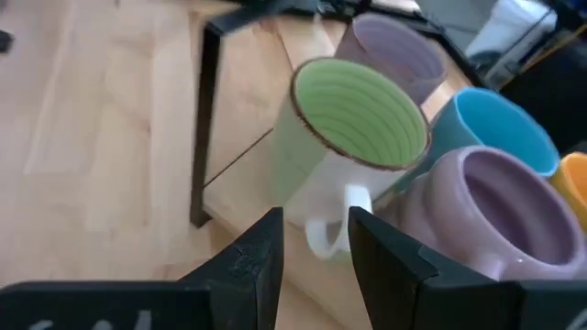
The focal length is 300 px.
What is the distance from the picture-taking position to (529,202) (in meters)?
0.18

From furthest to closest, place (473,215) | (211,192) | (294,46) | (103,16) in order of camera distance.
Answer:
(294,46)
(103,16)
(211,192)
(473,215)

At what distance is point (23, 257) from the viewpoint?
0.677ft

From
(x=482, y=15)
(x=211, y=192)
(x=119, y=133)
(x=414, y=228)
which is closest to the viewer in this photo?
(x=414, y=228)

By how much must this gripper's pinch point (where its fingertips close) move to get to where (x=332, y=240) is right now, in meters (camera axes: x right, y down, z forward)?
(0.013, 0.024, 0.064)

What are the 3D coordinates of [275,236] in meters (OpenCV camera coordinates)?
(-0.004, 0.019, 0.082)

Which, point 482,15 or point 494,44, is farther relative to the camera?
point 482,15

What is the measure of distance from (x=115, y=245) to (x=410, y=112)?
0.23 meters

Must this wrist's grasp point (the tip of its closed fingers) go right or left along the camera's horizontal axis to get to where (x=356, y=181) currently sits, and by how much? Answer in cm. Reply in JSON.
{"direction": "right", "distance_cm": 2.3}

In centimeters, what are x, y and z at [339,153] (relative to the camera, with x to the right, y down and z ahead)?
(2.3, -0.7, 14.4)

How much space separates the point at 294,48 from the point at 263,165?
293 mm

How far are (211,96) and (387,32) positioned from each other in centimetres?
18.7

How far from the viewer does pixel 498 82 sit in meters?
2.57

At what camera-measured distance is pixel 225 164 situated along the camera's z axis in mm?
303

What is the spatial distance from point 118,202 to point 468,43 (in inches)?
140.18

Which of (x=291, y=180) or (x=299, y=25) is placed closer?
(x=291, y=180)

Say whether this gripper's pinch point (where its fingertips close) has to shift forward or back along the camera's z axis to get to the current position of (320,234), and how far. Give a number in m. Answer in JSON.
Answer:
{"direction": "forward", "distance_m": 0.066}

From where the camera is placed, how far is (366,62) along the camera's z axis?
0.22 meters

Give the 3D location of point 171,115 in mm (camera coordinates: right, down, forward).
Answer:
(-130, -56, 320)

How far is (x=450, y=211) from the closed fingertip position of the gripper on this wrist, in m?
0.09

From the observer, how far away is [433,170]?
177 mm

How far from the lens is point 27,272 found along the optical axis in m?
0.20

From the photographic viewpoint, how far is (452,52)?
63.0 cm

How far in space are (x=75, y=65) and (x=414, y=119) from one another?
1.139 ft

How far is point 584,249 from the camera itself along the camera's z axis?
0.16 m

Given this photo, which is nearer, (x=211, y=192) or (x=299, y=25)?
(x=211, y=192)

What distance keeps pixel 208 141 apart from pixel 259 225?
0.10m
